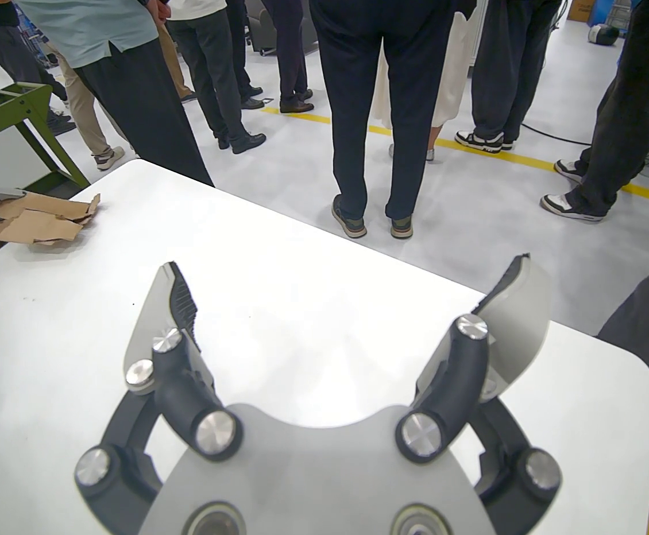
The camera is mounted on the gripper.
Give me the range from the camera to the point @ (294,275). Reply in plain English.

The camera is separated from the point @ (294,275) by 39.7 cm.

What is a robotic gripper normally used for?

It is normally used for grasping and holding objects so they can be moved.

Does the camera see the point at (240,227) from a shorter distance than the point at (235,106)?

Yep

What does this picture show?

A two-fingered gripper is held open over a white table with some brown cardboard on it, while several people stand on a pale floor beyond.

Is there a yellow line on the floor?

Yes, a yellow line runs across the floor.

